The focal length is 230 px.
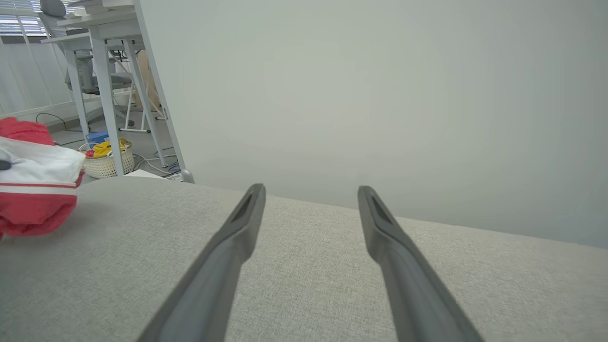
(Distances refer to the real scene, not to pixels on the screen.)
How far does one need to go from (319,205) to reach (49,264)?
0.377m

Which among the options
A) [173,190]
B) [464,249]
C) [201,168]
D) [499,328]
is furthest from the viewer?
[201,168]

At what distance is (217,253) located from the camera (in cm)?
7.3

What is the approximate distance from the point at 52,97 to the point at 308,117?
10.074 ft

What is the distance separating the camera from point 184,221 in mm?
355

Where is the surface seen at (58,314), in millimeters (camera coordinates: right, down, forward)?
(-251, 148, 222)

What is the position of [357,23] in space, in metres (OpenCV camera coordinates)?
(0.105, -0.280, 0.440)

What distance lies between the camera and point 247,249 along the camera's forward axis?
0.084m

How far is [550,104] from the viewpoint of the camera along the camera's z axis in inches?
15.12

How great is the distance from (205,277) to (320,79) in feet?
1.656

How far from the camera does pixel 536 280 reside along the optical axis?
0.818 feet

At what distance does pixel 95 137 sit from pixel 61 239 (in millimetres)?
1500

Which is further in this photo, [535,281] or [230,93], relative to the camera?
[230,93]

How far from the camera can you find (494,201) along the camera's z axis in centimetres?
48.6

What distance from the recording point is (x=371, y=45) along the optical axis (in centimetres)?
44.8

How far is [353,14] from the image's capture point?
0.437m

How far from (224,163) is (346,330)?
620mm

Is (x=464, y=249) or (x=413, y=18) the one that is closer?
(x=464, y=249)

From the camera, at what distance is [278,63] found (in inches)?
20.84

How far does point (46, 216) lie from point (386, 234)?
0.434 metres

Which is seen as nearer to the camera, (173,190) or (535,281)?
(535,281)

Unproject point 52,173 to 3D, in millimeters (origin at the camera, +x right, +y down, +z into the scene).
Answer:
(-334, 4, 295)

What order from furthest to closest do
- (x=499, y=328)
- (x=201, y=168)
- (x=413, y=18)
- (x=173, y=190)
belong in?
(x=201, y=168), (x=173, y=190), (x=413, y=18), (x=499, y=328)
